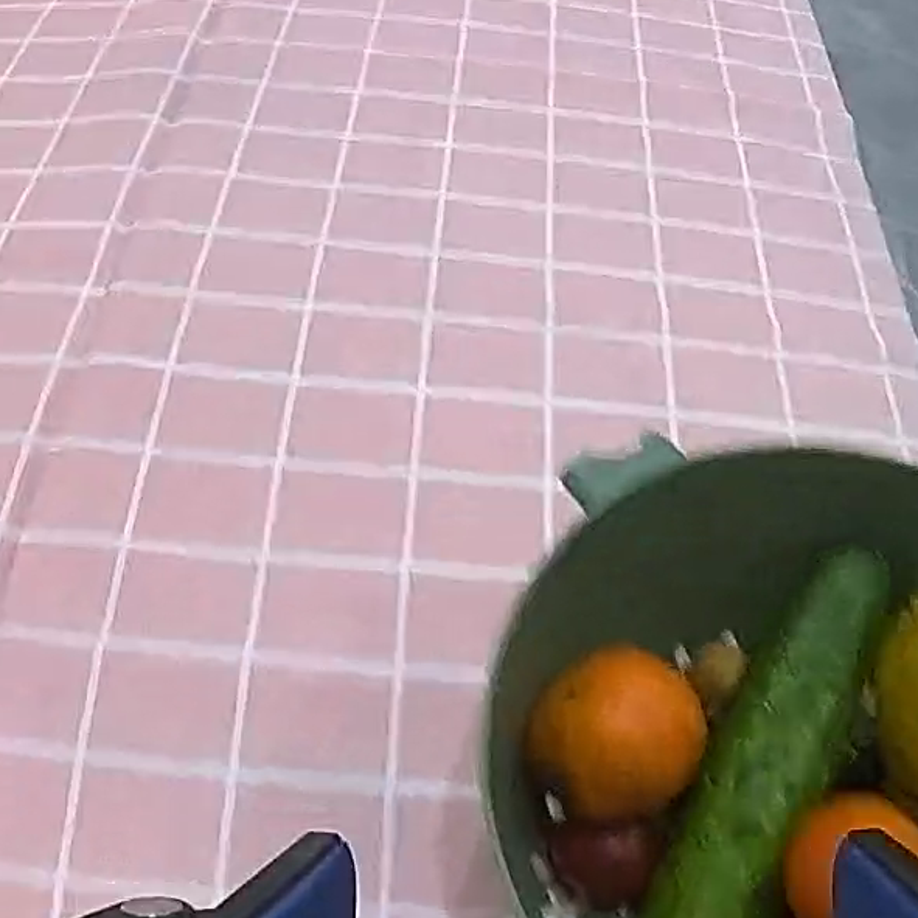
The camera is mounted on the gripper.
> What's the depth to the orange @ (617, 730)?
1: 98.3 centimeters
2: 54.2 centimeters
3: 29.9 centimeters
4: 178.3 centimeters
3
> What's the depth to the green bowl?
1: 51.2 centimeters
2: 33.7 centimeters
2
> Please check if the orange @ (617, 730)'s width goes beyond 7 centimeters.
1: No
2: Yes
1
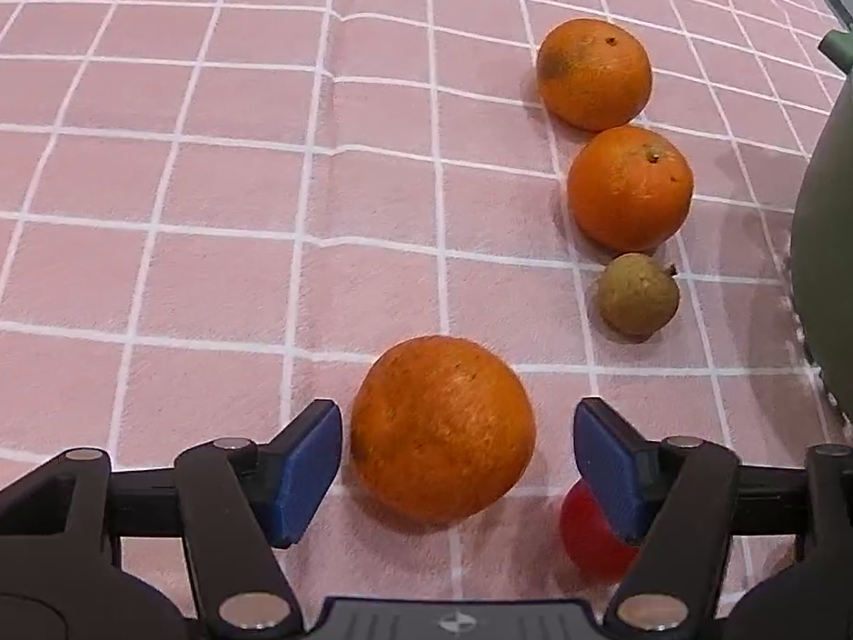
> What's the depth to the orange @ (440, 410)?
1: 15.2 centimeters
2: 2.9 centimeters
3: 5.1 centimeters
4: 8.8 centimeters
1
> What's the depth to the small brown fruit @ (636, 295)?
1: 35.1 centimeters
2: 20.6 centimeters
2
